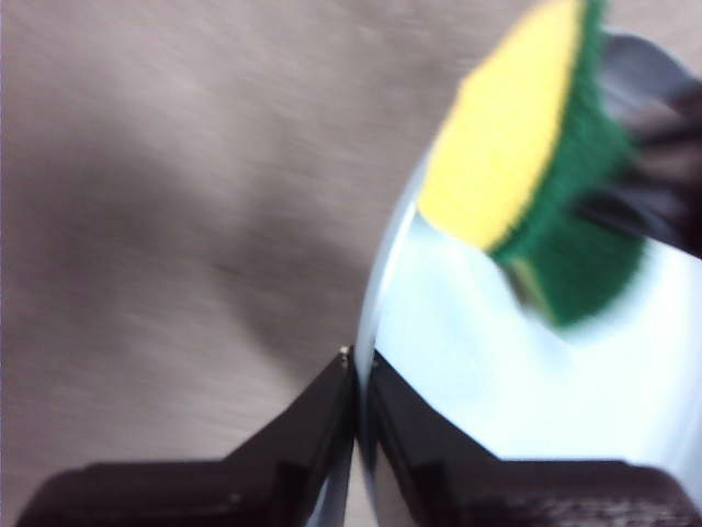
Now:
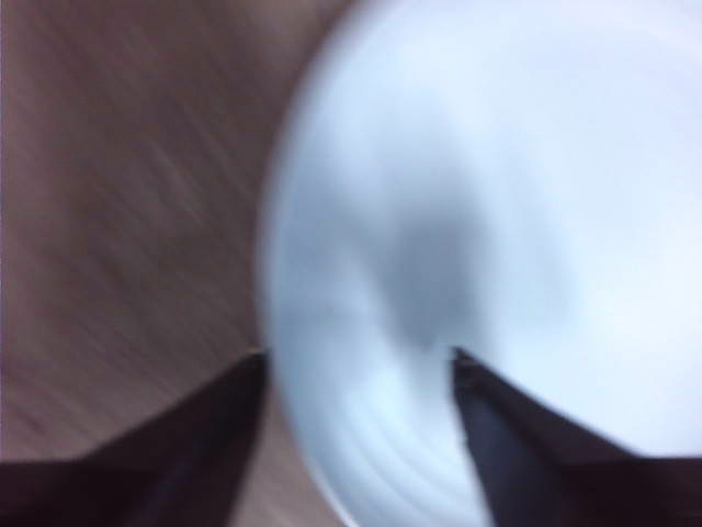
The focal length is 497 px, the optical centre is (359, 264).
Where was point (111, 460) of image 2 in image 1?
on the gripper
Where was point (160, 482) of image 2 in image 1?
on the gripper
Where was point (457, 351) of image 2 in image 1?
on the gripper
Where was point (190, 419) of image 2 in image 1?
on the gripper
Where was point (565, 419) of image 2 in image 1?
on the gripper
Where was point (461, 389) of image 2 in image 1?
on the gripper
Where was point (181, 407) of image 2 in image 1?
on the gripper
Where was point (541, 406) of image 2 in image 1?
on the gripper
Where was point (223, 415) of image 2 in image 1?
on the gripper
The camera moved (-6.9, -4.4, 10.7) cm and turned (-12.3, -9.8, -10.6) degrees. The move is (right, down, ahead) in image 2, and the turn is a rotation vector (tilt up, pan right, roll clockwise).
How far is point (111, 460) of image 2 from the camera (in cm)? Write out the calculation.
Same point in image 1: it moves with the camera, so can't triangulate
Depth: about 7.9 cm
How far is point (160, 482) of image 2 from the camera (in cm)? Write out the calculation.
Same point in image 1: it moves with the camera, so can't triangulate
Depth: about 7.7 cm
